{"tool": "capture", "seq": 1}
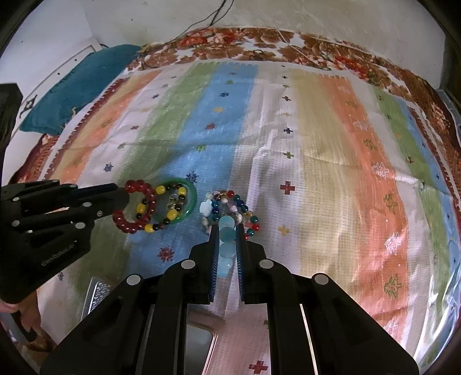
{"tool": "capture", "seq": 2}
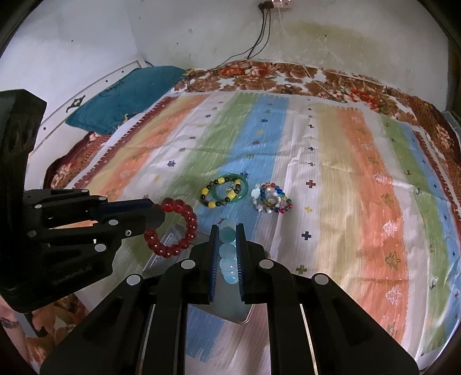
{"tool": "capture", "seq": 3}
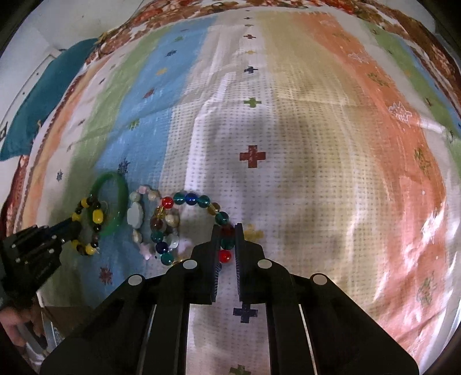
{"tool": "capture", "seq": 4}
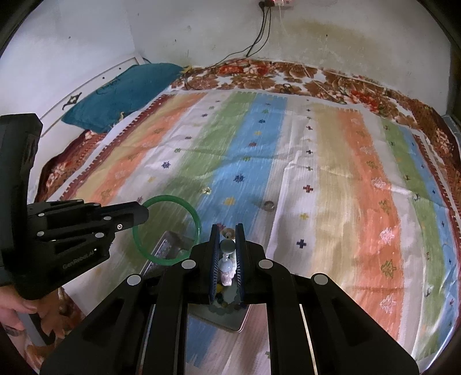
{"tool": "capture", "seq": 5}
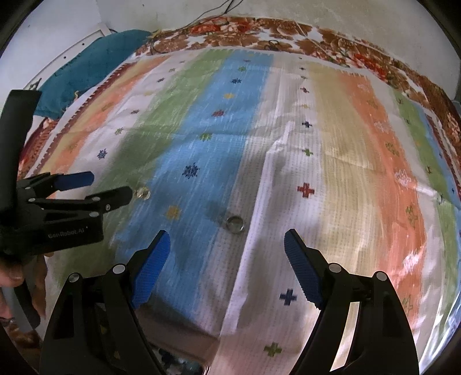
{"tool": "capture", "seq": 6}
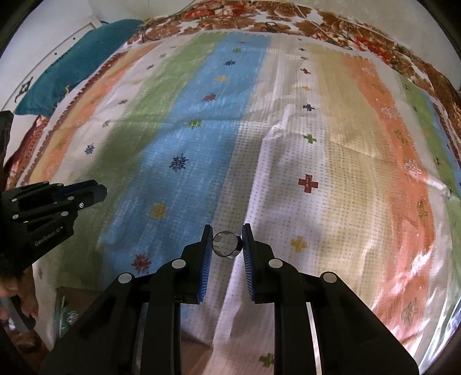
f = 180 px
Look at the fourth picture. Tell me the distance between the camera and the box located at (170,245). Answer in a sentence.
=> The box located at (170,245) sits about 23.9 centimetres away.
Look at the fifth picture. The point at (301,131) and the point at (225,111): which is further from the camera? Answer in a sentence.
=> The point at (225,111) is farther.
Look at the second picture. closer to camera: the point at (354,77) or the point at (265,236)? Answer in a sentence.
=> It looks like the point at (265,236) is nearer.
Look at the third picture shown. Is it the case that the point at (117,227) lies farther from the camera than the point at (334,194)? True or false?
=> True.
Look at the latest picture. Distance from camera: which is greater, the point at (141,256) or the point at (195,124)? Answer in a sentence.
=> The point at (195,124) is the farther one.
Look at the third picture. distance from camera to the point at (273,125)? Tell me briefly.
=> Around 13.8 centimetres.
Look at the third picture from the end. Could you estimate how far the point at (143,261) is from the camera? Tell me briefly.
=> Maybe 25.7 centimetres.
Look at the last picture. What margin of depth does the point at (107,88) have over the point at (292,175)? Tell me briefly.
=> By about 14.2 centimetres.
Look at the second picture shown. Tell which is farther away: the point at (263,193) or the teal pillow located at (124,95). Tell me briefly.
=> Probably the teal pillow located at (124,95).
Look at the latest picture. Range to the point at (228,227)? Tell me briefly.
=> 15.4 centimetres from the camera.
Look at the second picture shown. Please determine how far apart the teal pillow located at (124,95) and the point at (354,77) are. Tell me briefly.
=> Around 115.3 centimetres.
